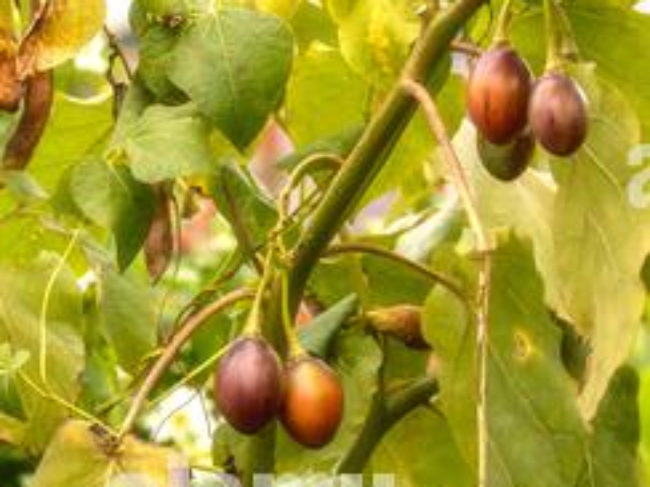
The large broad leaf at 510,459 is at a depth of 2.09 m.
The estimated depth of the ripe red fruit at 499,94 from the camera is 2.09 m.
Point 19,222 is at a depth of 2.50 m.
Point 358,357 has a depth from the camera of 2.32 m.
In this image, the depth of point 91,176 is roughly 2.25 m.
Straight-line distance, the large broad leaf at 510,459 to point 235,195: 0.28 m.
Point 19,222 and the ripe red fruit at 499,94 are 0.50 m apart.
A string stretched from point 91,176 to point 358,357 would measure 0.21 m.
